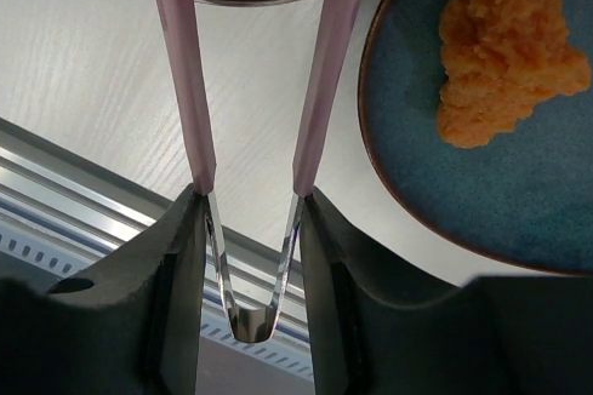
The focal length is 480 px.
Q1. Tell me whether the orange mound at (x=509, y=58) sits left of the fingers. Write 1 for yes and 0 for no.
A1. 0

Q2. How far is the fingertip position from the plate at (x=547, y=198)? Roughly is fine. Don't use digits.
A2. Fourteen centimetres

